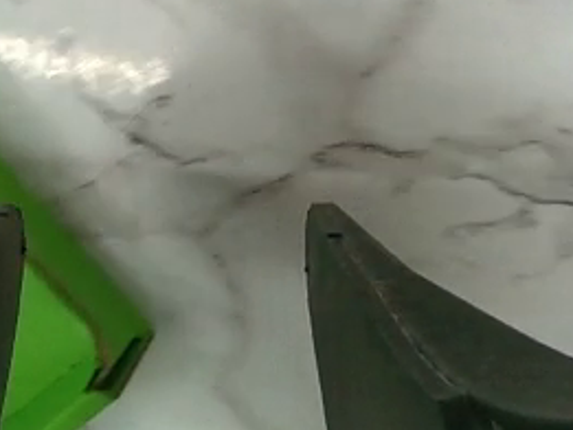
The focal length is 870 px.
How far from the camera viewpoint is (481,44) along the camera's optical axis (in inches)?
5.82

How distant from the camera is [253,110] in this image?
0.532 ft

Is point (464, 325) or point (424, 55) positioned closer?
point (464, 325)

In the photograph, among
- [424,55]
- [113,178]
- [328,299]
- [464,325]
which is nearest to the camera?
[464,325]

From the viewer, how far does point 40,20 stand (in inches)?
6.48

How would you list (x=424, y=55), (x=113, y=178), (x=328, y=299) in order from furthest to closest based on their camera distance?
1. (x=113, y=178)
2. (x=424, y=55)
3. (x=328, y=299)

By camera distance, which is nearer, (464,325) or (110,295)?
(464,325)

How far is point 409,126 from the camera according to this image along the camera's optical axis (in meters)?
0.16

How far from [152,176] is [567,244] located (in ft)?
0.26

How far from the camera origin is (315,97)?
0.519 feet

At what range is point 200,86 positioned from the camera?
6.40 inches

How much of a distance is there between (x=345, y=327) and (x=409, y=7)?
62 millimetres

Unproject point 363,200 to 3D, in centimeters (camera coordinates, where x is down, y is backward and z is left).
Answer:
(-0.3, -16.4, -1.4)

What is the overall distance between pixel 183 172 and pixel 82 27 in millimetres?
35

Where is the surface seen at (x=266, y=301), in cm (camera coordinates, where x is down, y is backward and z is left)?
(1.7, -17.8, 0.4)

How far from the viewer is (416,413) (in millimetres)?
80

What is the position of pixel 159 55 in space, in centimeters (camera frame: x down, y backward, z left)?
(-3.0, -16.2, 2.4)

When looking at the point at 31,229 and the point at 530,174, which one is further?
the point at 31,229

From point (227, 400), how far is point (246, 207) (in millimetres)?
46

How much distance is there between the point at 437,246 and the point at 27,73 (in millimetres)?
88

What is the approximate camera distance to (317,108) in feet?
0.52

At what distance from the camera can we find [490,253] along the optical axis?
163 mm
